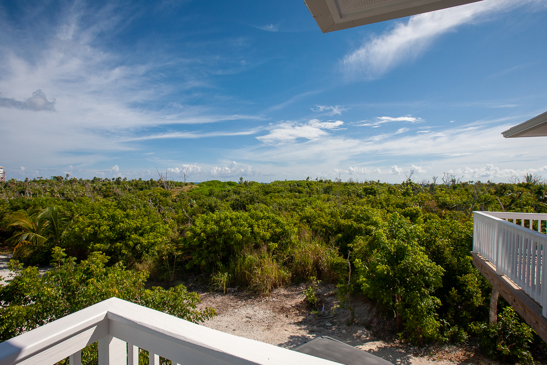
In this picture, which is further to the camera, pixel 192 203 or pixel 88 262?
pixel 192 203

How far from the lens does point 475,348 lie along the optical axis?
5.46 m

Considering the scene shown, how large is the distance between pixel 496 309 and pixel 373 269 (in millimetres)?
3125

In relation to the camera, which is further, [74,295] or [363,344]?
[363,344]

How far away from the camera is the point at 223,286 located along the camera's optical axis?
314 inches

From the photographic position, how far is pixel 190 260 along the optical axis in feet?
29.9

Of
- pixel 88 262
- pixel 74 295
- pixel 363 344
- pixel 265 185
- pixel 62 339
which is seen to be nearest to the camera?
pixel 62 339

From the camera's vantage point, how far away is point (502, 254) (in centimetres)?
512

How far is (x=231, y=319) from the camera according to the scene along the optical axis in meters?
6.59

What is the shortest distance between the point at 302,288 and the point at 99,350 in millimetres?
7398

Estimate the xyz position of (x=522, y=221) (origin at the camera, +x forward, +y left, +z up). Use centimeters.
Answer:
(606, -578, -90)

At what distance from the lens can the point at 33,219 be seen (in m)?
11.1

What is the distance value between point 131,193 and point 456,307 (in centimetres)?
1967

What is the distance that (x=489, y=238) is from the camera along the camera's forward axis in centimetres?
577

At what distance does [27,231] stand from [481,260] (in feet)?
51.9

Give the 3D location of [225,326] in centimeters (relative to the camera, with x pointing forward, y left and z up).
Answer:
(630, 115, -349)

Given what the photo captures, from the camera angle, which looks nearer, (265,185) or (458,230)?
(458,230)

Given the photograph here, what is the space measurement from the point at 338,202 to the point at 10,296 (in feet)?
40.3

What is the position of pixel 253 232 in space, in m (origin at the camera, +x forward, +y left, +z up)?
(8.62, 0.65, -1.66)

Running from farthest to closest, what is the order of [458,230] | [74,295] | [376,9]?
[458,230] → [74,295] → [376,9]

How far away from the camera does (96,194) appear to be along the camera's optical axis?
20156 mm

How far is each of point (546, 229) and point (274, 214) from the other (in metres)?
7.06

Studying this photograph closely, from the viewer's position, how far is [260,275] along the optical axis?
25.7 ft
